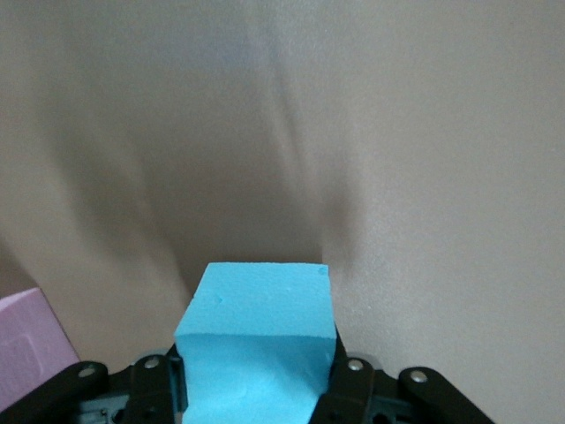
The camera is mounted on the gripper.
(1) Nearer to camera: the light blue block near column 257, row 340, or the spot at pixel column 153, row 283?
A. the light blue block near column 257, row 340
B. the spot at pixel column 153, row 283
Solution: A
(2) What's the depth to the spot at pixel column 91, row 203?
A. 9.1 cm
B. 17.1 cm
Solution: B
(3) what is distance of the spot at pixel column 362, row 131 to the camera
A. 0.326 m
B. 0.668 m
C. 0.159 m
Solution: C
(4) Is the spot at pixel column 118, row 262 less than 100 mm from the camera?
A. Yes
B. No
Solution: B
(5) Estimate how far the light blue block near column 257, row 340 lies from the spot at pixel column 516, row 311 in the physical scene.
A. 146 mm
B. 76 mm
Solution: A
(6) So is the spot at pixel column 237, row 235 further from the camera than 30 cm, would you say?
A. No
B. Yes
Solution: A
